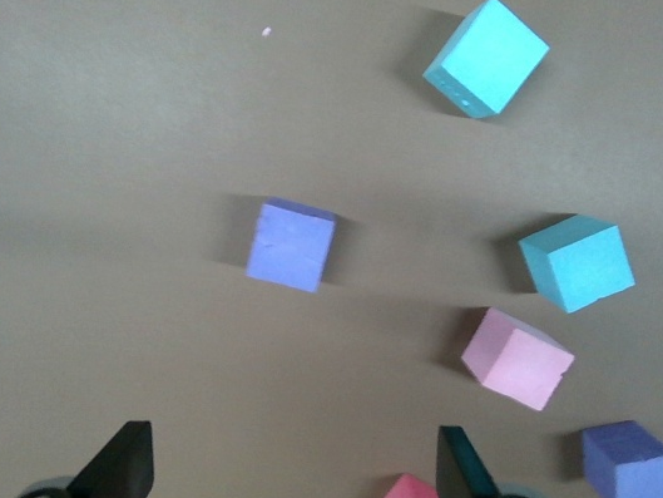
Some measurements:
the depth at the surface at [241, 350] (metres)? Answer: It's 0.47 metres away.
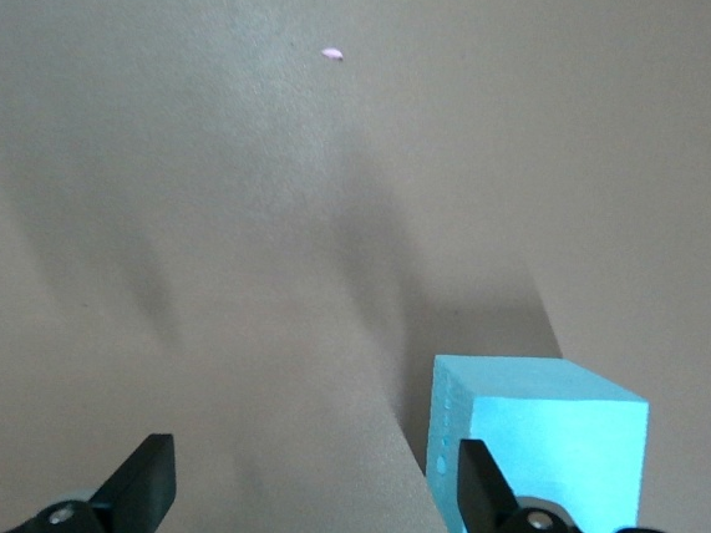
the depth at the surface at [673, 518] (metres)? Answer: It's 0.23 metres away.
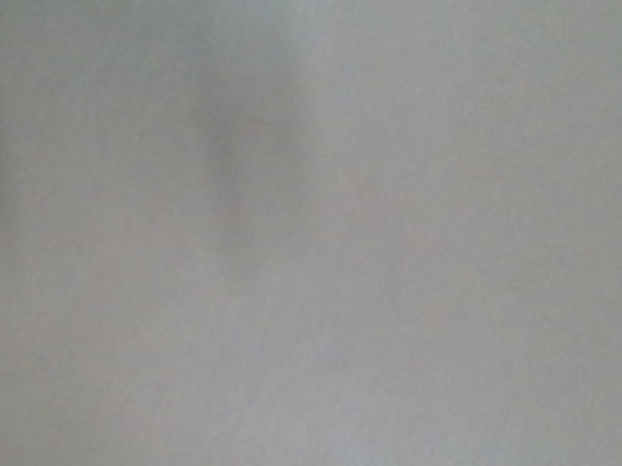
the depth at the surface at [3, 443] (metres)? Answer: It's 0.30 metres away.
